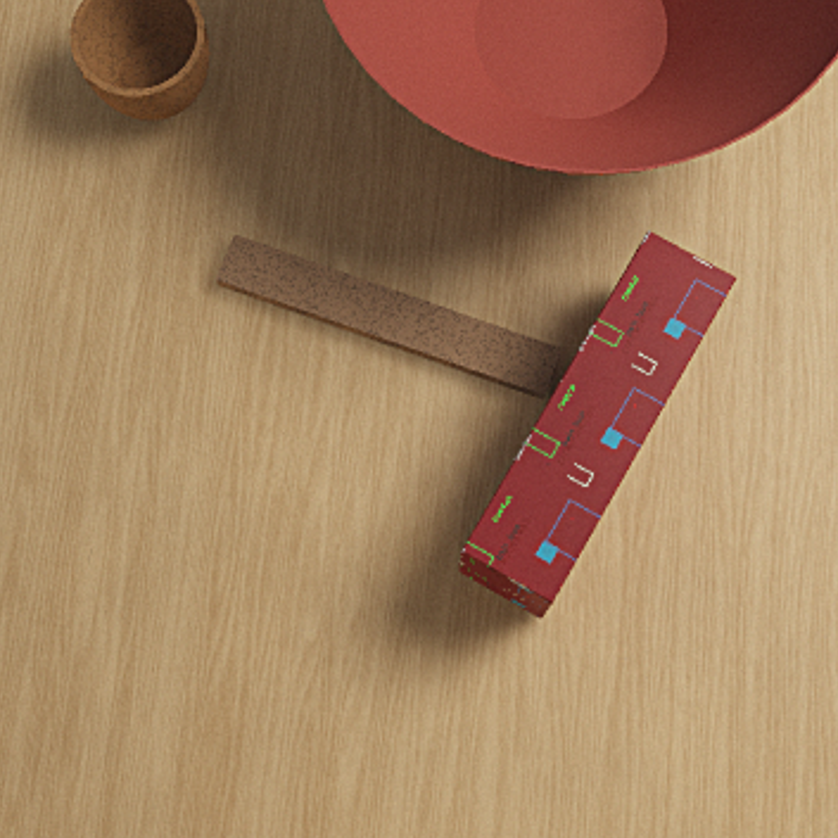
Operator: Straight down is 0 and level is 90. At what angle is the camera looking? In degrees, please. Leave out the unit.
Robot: 14
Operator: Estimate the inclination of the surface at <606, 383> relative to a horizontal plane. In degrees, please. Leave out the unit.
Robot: 0
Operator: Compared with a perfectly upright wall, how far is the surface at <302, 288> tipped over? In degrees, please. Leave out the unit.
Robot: 90
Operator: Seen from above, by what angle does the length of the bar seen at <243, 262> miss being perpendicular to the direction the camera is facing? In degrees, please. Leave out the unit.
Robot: 20
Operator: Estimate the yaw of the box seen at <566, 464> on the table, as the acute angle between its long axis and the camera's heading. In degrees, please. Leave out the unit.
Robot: 34
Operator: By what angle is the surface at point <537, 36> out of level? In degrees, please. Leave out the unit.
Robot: 0
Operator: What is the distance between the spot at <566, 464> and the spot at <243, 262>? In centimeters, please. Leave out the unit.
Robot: 20.1
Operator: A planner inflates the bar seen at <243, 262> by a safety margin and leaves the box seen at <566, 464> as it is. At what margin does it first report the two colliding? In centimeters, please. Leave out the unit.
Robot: 0.7
